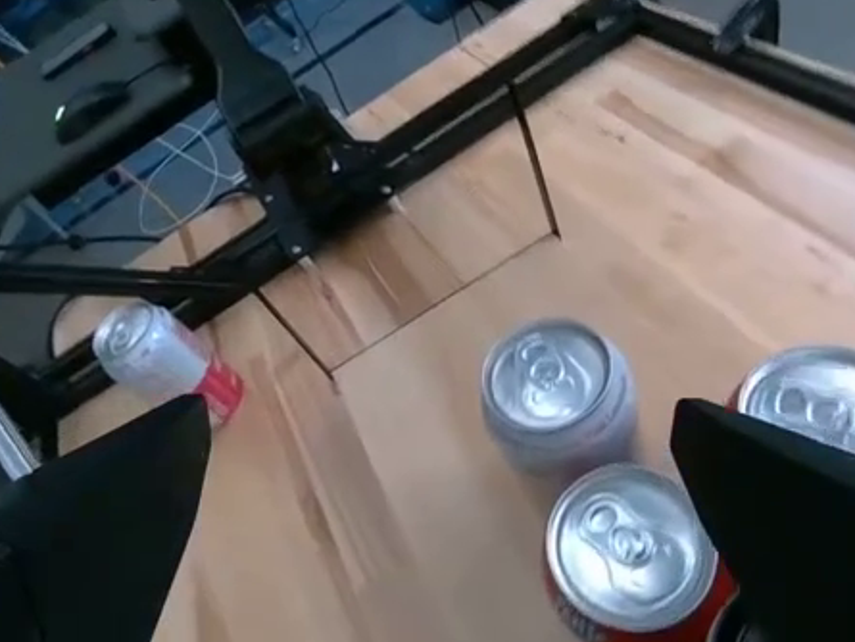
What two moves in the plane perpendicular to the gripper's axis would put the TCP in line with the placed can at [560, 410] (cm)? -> Right: 5.4 centimeters; down: 6.9 centimeters
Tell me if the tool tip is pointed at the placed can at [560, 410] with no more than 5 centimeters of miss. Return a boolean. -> False
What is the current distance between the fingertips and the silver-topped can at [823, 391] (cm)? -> Around 17.1 centimeters
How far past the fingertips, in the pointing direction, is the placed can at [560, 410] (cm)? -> Around 12.6 centimeters
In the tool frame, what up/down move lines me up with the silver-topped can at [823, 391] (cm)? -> Down: 4.4 centimeters
